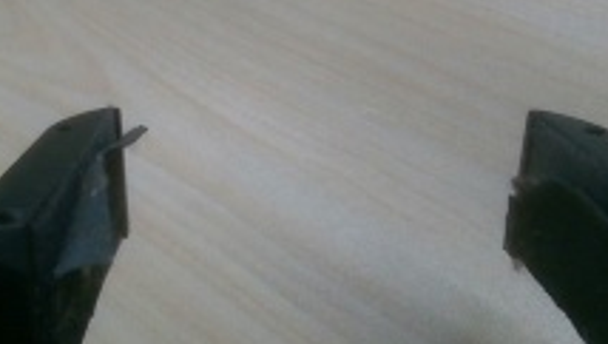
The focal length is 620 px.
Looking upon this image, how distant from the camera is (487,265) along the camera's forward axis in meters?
0.14

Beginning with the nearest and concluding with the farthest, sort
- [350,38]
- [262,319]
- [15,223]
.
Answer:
[15,223]
[262,319]
[350,38]

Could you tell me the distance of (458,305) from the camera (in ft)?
0.45

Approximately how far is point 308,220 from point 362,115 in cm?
3.2

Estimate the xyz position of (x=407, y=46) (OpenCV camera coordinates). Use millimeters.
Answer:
(28, -35, 170)

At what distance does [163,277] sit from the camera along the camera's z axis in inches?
5.83

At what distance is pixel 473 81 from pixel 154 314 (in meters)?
0.10

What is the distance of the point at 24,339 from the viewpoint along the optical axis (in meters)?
0.07

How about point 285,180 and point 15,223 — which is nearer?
point 15,223

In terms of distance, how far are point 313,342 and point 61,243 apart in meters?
0.08

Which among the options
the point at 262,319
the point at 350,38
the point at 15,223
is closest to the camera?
the point at 15,223

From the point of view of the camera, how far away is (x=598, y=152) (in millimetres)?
83

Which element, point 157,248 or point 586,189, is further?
point 157,248

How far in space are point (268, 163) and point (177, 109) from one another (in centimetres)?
3.2

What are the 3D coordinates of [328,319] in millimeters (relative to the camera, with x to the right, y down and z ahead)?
(5, 32, 139)

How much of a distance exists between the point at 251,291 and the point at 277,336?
12 mm

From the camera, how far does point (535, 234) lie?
96mm

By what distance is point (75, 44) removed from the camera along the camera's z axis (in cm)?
18.6

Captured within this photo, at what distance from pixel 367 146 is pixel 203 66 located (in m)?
0.05

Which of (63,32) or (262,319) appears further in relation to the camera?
(63,32)

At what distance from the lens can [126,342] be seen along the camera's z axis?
0.14m

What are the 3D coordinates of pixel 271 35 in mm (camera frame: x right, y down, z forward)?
(-10, -40, 178)

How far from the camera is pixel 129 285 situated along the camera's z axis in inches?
5.82
